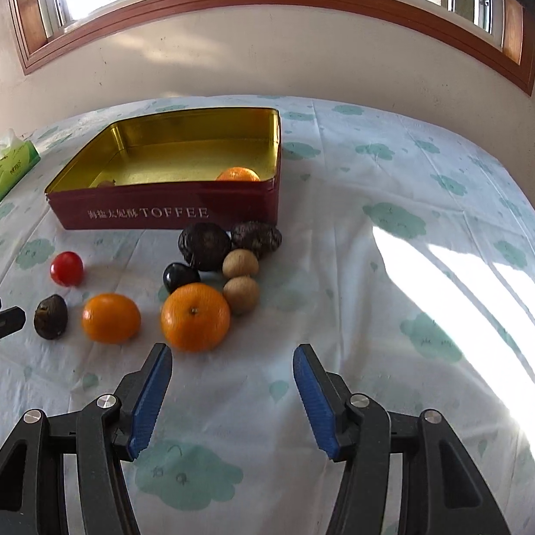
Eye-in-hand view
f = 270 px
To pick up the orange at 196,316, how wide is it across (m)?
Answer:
About 0.041 m.
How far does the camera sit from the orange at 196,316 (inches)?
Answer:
About 5.8 in.
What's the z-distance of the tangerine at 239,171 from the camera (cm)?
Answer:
About 22.2 cm.
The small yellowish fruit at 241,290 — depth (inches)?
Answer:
About 6.5 in.
